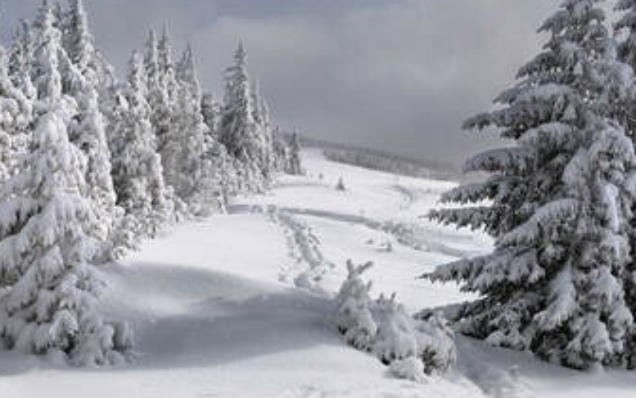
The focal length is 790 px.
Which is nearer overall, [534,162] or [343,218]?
[534,162]

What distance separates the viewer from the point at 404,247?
4929 centimetres

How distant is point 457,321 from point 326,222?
114ft

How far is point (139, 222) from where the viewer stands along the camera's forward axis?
3613 centimetres

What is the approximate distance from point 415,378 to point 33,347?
707cm

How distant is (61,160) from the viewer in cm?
1520

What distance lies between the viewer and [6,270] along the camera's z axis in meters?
15.2

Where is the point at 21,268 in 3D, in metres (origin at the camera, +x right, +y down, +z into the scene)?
(-5.96, 1.39, 15.61)

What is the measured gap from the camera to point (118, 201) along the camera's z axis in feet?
140

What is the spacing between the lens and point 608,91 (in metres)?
19.9

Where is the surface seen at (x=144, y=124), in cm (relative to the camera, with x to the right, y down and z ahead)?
(-983, -424, 4410)

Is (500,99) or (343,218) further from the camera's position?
(343,218)

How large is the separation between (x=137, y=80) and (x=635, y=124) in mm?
31460

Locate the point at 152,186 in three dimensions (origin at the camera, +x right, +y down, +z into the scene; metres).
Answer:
(-9.38, -0.70, 44.20)

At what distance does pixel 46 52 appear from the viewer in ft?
75.1

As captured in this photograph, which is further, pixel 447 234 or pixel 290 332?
pixel 447 234

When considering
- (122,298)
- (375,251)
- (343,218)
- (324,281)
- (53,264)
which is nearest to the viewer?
(53,264)

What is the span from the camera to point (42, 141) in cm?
1533

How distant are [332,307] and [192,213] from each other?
36.5 metres

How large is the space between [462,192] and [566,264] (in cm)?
293

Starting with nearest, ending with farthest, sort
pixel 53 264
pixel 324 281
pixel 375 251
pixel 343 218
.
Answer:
pixel 53 264, pixel 324 281, pixel 375 251, pixel 343 218

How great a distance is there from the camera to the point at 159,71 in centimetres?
5831

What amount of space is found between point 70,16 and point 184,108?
64.7ft
